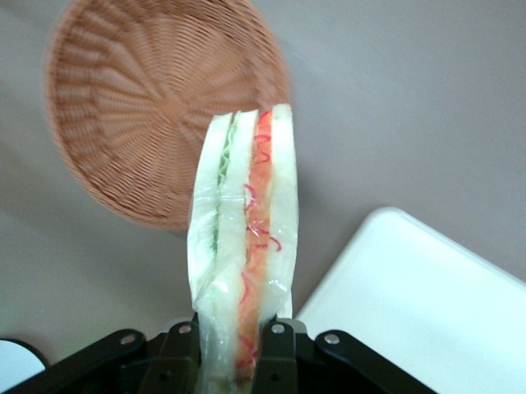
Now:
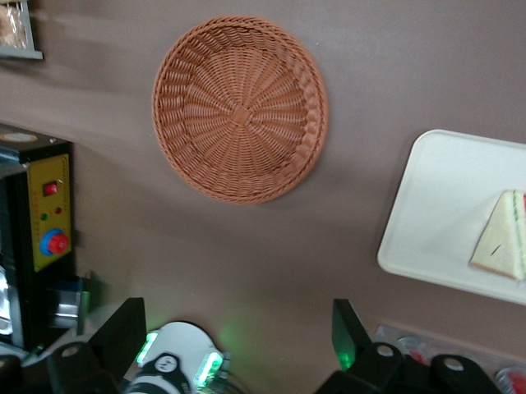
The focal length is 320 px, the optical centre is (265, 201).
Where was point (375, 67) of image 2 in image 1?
[355, 112]
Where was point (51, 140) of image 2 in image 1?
out of view
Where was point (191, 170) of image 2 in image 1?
[82, 154]
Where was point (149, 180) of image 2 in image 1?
[24, 148]
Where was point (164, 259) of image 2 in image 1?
[16, 257]
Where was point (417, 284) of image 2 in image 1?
hidden
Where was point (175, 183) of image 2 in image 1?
[60, 164]
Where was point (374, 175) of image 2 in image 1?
[313, 237]
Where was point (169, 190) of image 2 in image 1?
[49, 170]
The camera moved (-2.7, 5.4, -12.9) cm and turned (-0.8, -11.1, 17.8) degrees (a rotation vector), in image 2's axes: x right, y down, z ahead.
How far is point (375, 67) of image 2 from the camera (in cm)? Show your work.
Match in image 1: (355, 112)
Lens distortion: small
Without the rotation = (355, 112) rotated by (0.8, 11.1, -17.8) degrees = (390, 66)
Shift in x = 390 - 375 = 15 px
Pixels from centre = 390 - 265 = 125 px
Depth = (focal length · move right - pixels from centre · move ahead) / shift = (320 · (-2.7) - 125 · (-12.9)) / 15 = (-864 - (-1612.5)) / 15 = 748.5 / 15 = 49.9 cm
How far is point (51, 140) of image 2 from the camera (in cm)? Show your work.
Match in image 1: out of view, so can't triangulate
Depth ≈ 62.0 cm
